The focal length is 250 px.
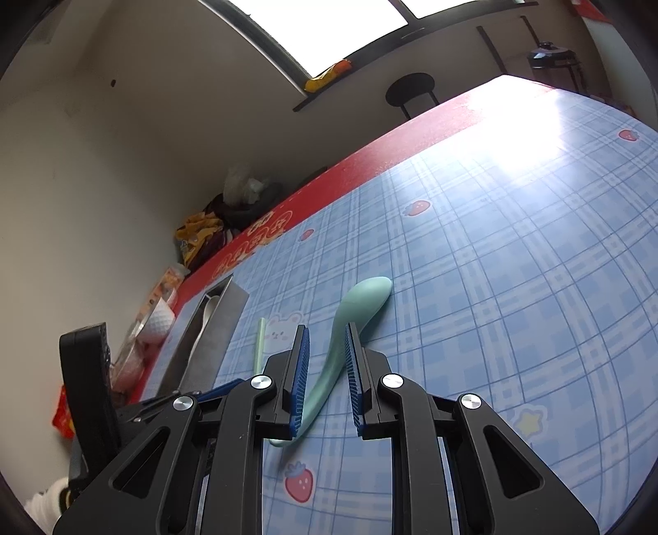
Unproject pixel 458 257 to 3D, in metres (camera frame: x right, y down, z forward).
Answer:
(0.095, -0.011, 0.162)

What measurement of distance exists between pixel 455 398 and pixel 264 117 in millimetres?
1354

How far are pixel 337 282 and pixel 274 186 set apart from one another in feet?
3.645

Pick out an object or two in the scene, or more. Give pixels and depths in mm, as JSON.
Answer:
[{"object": "spoon", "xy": [363, 300], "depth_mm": 176}, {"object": "tray", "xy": [214, 329], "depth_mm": 293}]

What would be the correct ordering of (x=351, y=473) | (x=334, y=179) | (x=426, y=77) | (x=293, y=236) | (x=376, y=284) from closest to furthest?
1. (x=351, y=473)
2. (x=376, y=284)
3. (x=293, y=236)
4. (x=334, y=179)
5. (x=426, y=77)

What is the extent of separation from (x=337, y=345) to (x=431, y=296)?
72mm

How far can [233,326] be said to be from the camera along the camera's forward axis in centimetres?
32.1

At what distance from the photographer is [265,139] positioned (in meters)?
1.169

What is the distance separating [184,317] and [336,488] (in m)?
0.580

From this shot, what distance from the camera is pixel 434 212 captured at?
212 mm

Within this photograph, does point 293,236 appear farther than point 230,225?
No

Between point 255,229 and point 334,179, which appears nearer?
point 334,179

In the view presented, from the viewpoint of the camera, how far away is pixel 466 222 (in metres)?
0.177

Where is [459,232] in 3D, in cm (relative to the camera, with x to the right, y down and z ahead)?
(10.5, -3.2, 17.6)

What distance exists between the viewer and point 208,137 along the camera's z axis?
3.851 ft

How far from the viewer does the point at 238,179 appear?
3.706 feet

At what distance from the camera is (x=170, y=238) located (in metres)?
1.122

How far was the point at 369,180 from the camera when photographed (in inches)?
14.13
